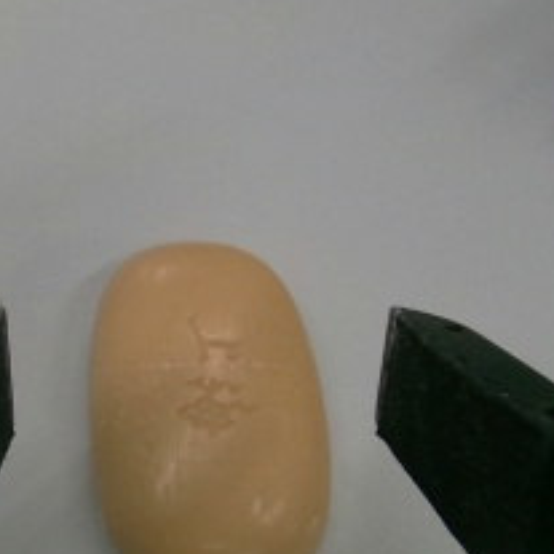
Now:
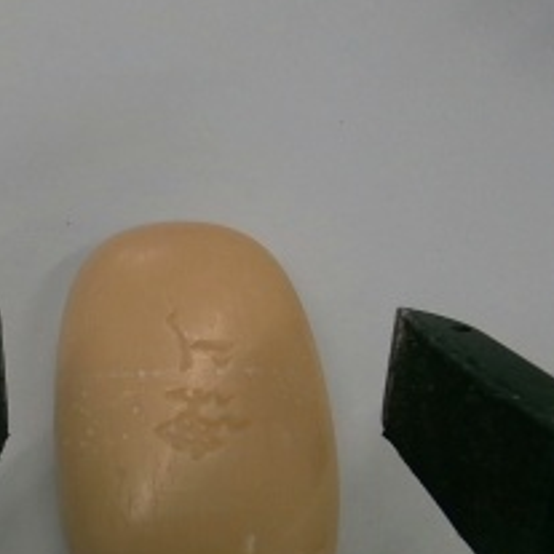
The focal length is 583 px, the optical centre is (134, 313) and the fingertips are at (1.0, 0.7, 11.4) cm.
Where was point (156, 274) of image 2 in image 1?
[177, 284]
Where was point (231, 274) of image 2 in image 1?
[241, 285]
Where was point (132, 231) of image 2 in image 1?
[154, 249]
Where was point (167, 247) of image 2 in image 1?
[185, 262]
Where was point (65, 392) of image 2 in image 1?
[99, 380]
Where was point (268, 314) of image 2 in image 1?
[273, 320]
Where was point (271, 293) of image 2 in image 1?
[275, 302]
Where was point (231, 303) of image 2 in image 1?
[241, 310]
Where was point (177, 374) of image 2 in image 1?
[196, 366]
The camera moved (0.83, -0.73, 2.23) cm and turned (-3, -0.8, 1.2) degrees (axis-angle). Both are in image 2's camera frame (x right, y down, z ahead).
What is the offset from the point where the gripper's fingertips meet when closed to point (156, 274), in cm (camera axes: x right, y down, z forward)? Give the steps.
Same point in image 1: (177, 284)
Lens distortion: small
Corrected for the turn = (177, 284) rotated by (3, 0.8, -1.2) degrees = (184, 252)
Disparity in x = 184 - 156 = 28 px
Pixels from centre = 184 - 134 = 50 px
Depth = (focal length * move right - pixels from centre * move ahead) / disparity = (583 * 0.83 - 50 * 2.23) / 28 = (483.89 - 111.5) / 28 = 372.39 / 28 = 13.3 cm
Right of the camera = (x - centre x) * depth / focal length = (156 - 134) * 13.3 / 583 = 0.5 cm
Down from the camera = (y - centre y) * depth / focal length = (274 - 313) * 13.3 / 583 = -0.9 cm
From the fingertips = (right, down, depth) - fingertips = (0.5, -0.9, 13.3) - (1.0, 0.7, 11.4) = (-0.5, -1.6, 1.9) cm
Between the fingers? no
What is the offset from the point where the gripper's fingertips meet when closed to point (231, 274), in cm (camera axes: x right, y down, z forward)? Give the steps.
Same point in image 1: (241, 285)
Lens distortion: small
Corrected for the turn = (241, 285) rotated by (3, 0.8, -1.2) degrees = (249, 252)
Disparity in y = 252 - 274 = -22 px
Pixels from centre = 252 - 313 = -61 px
Depth = (focal length * move down - pixels from centre * move ahead) / disparity = (583 * (-0.73) - (-61) * 2.23) / (-22) = (-425.59 - (-136.03)) / (-22) = -289.56 / (-22) = 13.2 cm
Right of the camera = (x - centre x) * depth / focal length = (231 - 134) * 13.2 / 583 = 2.2 cm
Down from the camera = (y - centre y) * depth / focal length = (274 - 313) * 13.2 / 583 = -0.9 cm
From the fingertips = (right, down, depth) - fingertips = (2.2, -0.9, 13.2) - (1.0, 0.7, 11.4) = (1.2, -1.6, 1.8) cm
Between the fingers? no
